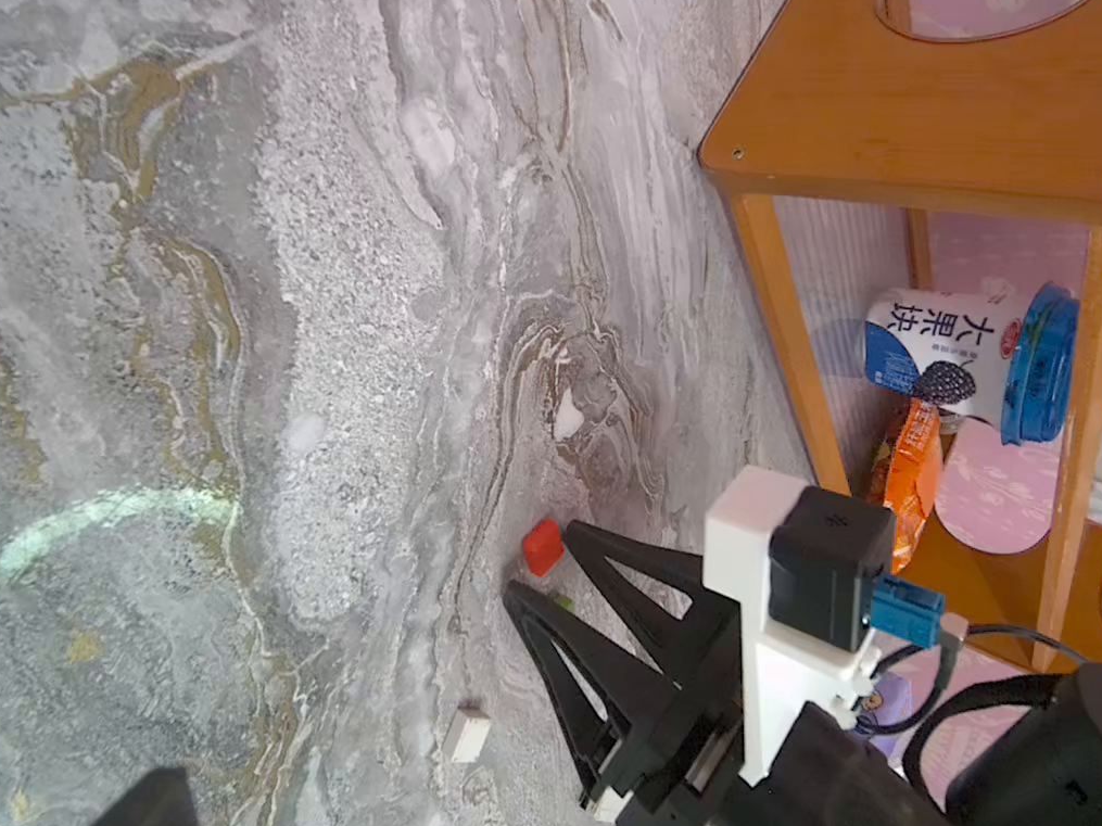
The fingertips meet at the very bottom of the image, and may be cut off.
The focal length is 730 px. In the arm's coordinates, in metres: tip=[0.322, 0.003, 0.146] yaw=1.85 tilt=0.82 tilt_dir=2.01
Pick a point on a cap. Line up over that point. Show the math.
Cap: at (541, 546)
Going straight down, the gripper lands at: (123, 468)
Error right in the picture ≈ 0.153 m
Error up in the picture ≈ -0.088 m
Picture right, in the arm's axes = (cos(yaw), sin(yaw)) = (cos(1.85), sin(1.85)) = (-0.276, 0.961)
Picture up, in the arm's axes = (-sin(yaw), cos(yaw)) = (-0.961, -0.276)
Move = error right * picture right + error up * picture up = 0.153 * (-0.276, 0.961) + (-0.088) * (-0.961, -0.276) = (0.042, 0.171) m
New position = tip + move = (0.322, 0.003) + (0.042, 0.171) = (0.364, 0.174) m
Distance to move = sqrt(0.042^2 + 0.171^2) = 0.176 m
Lined up before the move (within 0.02 m)? 0.176 >= 0.02, so no
